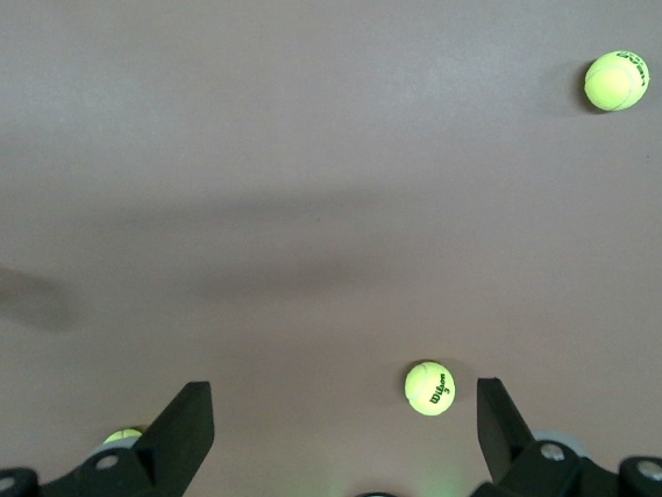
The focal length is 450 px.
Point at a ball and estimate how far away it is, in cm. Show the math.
Location: (617, 80)
Edges: (596, 60), (637, 100)
Apparent size = sqrt((637 - 596)^2 + (100 - 60)^2) = 57 px
Real size: about 6.5 cm
Depth = focal length * real size / apparent size = 450 * 6.5 / 57 = 51.3 cm
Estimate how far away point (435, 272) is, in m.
0.616
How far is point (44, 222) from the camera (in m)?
0.620
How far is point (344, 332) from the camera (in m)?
0.640
